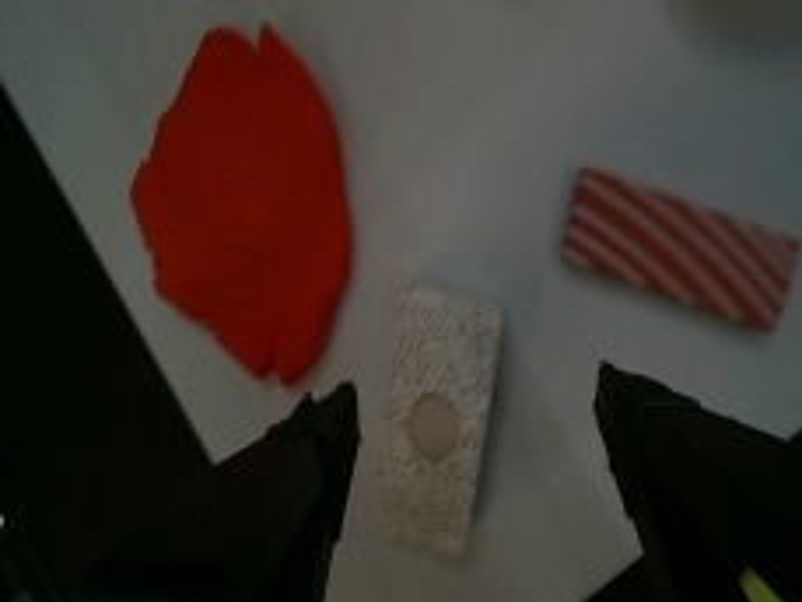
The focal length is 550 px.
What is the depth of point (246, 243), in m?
0.212
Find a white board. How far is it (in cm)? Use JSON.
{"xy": [527, 103], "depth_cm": 20.0}
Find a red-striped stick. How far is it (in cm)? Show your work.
Position in the image: (684, 250)
Opposite edges: (570, 214), (789, 289)
Size in pixels = sqrt((789 - 570)^2 + (289 - 214)^2) = 231 px
Physical size: about 7.6 cm
Distance from the camera = focal length * physical size / size in pixels = 550 * 7.6 / 231 = 18.1 cm
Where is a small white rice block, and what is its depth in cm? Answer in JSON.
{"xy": [432, 418], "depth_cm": 19.8}
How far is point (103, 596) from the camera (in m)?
0.071
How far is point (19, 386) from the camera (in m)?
0.249
